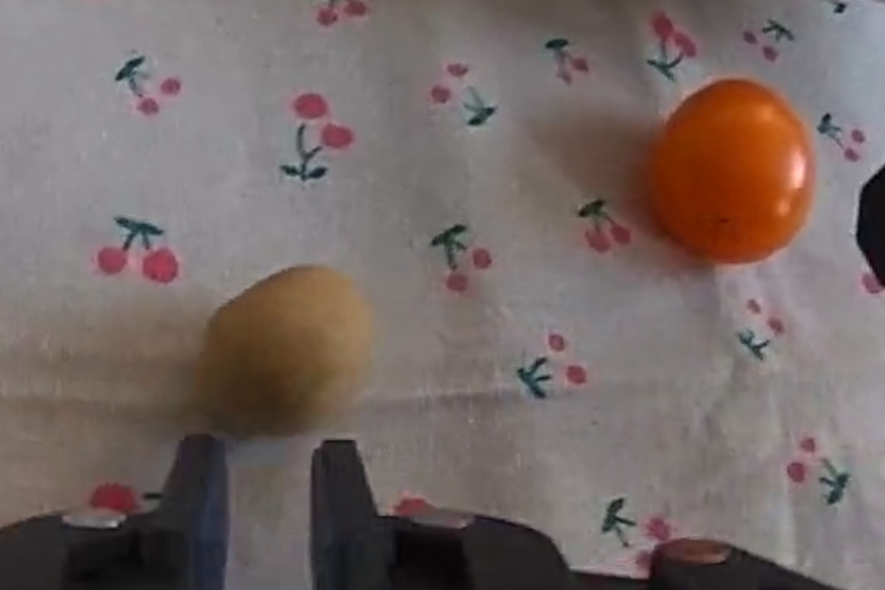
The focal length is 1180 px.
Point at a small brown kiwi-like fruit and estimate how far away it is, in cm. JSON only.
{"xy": [289, 349], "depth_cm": 17.0}
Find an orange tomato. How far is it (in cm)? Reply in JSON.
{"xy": [728, 177], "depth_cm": 20.3}
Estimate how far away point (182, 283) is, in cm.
19.6
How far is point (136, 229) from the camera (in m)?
0.20
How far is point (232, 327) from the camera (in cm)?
17.4
